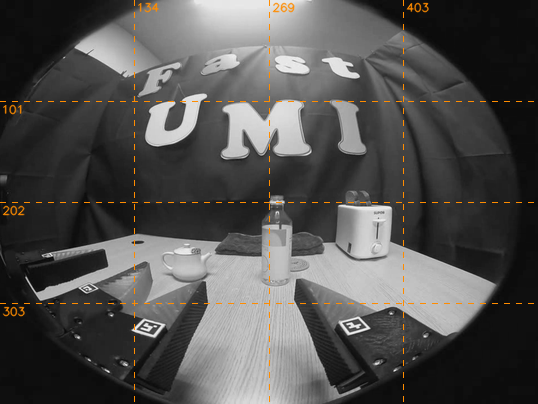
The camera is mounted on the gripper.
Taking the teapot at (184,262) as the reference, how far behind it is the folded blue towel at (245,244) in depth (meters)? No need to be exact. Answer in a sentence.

Subtracting the depth of the teapot at (184,262) from that of the folded blue towel at (245,244) gives 0.24 m.

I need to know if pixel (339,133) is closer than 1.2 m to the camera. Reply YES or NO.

YES

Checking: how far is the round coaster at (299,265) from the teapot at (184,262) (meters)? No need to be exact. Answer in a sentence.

The round coaster at (299,265) and the teapot at (184,262) sit about 0.27 m from each other.

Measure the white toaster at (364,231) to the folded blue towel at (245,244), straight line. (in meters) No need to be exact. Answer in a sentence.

Measured point to point, the white toaster at (364,231) and the folded blue towel at (245,244) are 0.36 m apart.

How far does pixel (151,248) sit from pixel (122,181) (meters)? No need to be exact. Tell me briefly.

From pixel (122,181) to pixel (151,248) it is 0.41 m.

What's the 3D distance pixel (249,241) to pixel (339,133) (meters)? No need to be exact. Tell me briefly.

The estimated distance from pixel (339,133) to pixel (249,241) is 0.61 m.

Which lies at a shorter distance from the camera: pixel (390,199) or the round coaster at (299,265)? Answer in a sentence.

Depth-wise, of pixel (390,199) and the round coaster at (299,265), the nearer is the round coaster at (299,265).

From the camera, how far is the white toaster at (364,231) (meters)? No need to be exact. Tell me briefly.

The depth of the white toaster at (364,231) is 0.41 m.

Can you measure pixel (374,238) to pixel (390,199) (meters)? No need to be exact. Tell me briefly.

From pixel (374,238) to pixel (390,199) it is 0.38 m.

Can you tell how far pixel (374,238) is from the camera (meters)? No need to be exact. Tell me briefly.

Along the camera's viewing axis, pixel (374,238) is 0.40 m out.

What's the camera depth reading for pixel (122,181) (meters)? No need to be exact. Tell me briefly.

Measured from the camera, pixel (122,181) is 0.61 m away.

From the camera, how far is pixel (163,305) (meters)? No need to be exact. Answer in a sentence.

From the look of it, pixel (163,305) is 0.08 m from the camera.

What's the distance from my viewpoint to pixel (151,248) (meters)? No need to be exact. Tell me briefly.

The range from the camera to pixel (151,248) is 0.51 m.

